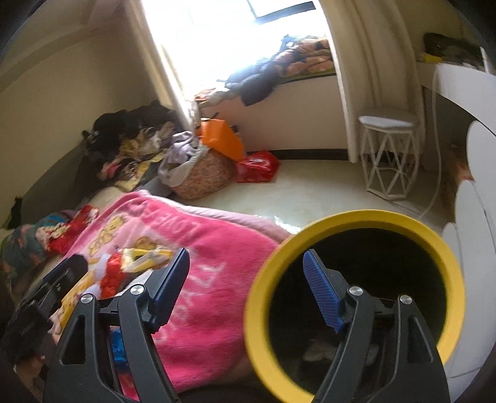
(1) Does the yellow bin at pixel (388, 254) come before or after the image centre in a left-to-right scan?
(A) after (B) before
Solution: A
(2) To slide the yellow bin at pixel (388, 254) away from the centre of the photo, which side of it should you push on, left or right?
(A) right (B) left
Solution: B
